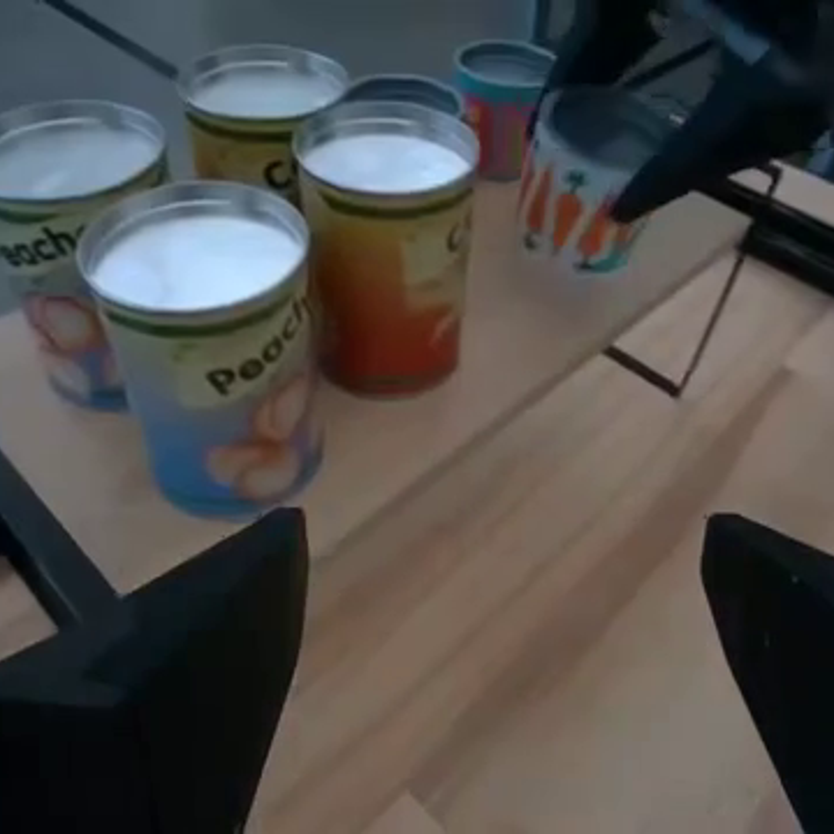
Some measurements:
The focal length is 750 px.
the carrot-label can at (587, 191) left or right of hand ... right
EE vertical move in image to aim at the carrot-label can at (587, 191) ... up
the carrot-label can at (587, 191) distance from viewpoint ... 31 cm
